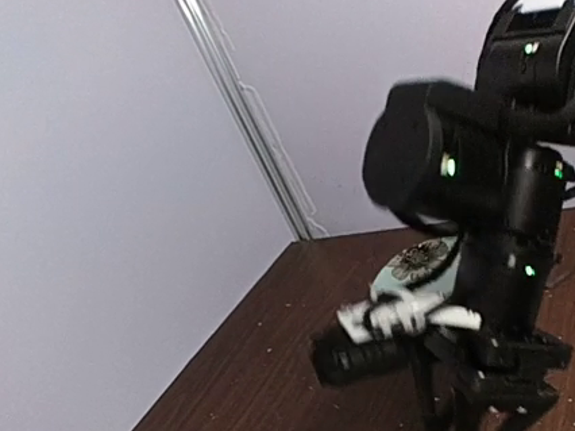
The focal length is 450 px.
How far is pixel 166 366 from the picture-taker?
0.720 m

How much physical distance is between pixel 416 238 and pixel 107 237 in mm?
521

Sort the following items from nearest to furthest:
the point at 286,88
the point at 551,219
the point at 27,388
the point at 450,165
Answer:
1. the point at 450,165
2. the point at 551,219
3. the point at 27,388
4. the point at 286,88

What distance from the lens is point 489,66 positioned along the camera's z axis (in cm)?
24.8

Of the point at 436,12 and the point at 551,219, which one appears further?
the point at 436,12

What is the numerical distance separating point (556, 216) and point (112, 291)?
630 mm

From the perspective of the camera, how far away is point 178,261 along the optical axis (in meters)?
0.781

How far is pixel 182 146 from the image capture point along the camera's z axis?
32.67 inches

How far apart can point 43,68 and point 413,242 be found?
2.246 ft

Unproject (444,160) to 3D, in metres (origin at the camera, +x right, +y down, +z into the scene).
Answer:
(0.073, -0.027, 0.202)

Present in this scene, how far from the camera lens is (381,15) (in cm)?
70.3

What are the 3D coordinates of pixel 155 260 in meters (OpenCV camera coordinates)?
(-0.223, 0.073, 0.746)

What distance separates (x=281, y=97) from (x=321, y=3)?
0.218 m

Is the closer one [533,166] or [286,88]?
[533,166]

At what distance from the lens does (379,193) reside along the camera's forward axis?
227 mm

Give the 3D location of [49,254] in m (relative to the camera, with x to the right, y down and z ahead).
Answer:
(-0.352, 0.051, 0.607)

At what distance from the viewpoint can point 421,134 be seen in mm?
204

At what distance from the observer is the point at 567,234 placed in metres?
0.586

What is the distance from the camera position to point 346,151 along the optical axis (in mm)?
888

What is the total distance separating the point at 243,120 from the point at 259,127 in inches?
1.46

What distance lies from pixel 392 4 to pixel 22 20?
1.965ft

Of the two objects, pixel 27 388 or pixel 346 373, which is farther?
pixel 27 388

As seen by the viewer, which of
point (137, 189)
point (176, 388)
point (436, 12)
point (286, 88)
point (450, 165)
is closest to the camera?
point (450, 165)
